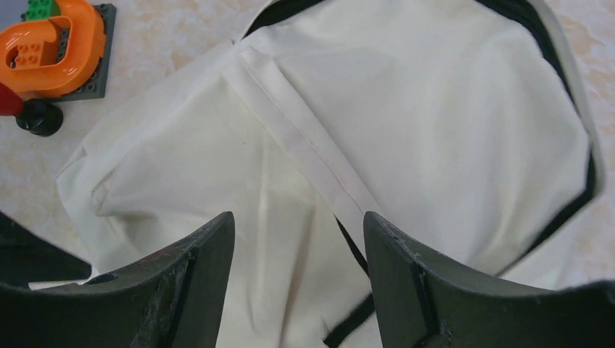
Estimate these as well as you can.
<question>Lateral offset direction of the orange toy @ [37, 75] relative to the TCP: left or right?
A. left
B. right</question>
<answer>A. left</answer>
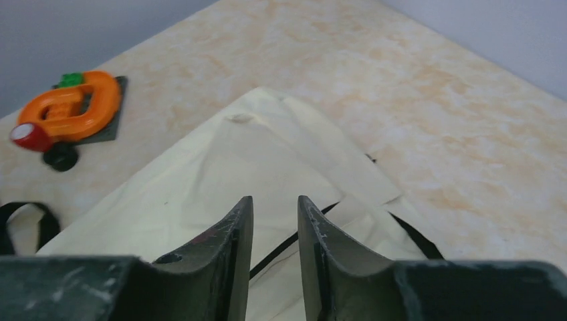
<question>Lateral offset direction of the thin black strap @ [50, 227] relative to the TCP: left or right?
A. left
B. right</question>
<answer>A. left</answer>
